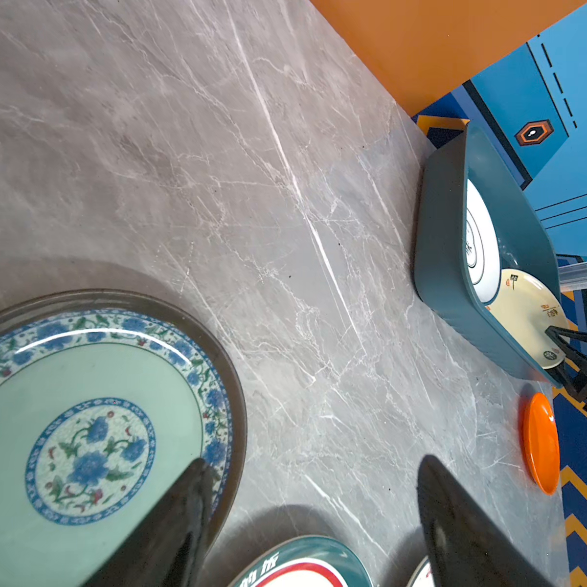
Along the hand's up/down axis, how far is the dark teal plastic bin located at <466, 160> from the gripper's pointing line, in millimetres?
up 43 millimeters

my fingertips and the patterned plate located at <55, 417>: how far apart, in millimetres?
139 millimeters

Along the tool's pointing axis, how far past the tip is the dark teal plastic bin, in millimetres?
326 millimeters

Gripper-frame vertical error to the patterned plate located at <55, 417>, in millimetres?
down 34 millimeters

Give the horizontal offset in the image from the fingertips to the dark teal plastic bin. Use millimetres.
right 174 millimeters

